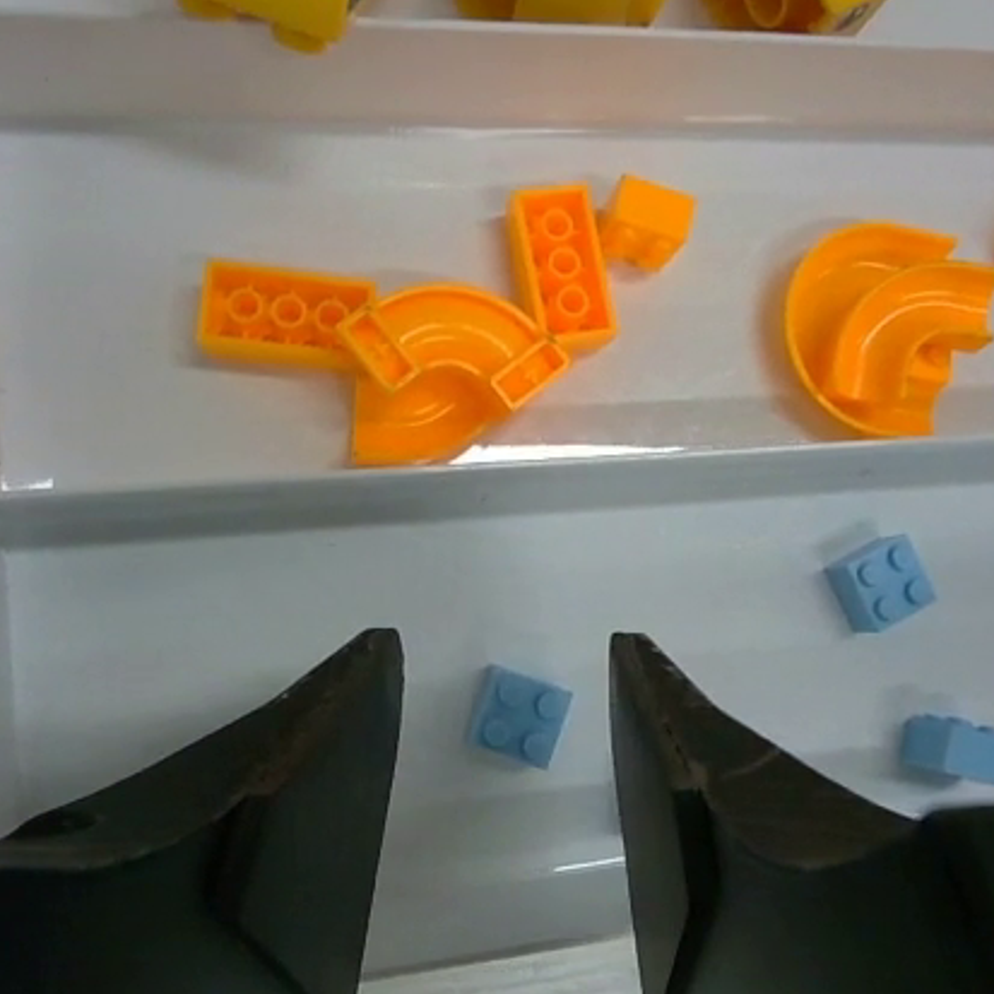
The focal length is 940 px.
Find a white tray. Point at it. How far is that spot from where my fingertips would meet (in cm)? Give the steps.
Where the fingertips would meet: pixel (517, 653), depth ~ 14.9 cm
White tray: pixel (150, 542), depth ~ 17.7 cm
Forward = object depth - fingertip depth = 17.7 - 14.9 = 2.8 cm
Right of the fingertips ~ -7.0 cm
Down from the fingertips ~ -1.8 cm
Straight-line distance = sqrt(forward**2 + right**2 + down**2) = sqrt(2.8**2 + (-7.0)**2 + (-1.8)**2) = 7.8 cm
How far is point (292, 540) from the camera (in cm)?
18.3
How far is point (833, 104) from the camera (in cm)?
20.3
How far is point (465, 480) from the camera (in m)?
0.171
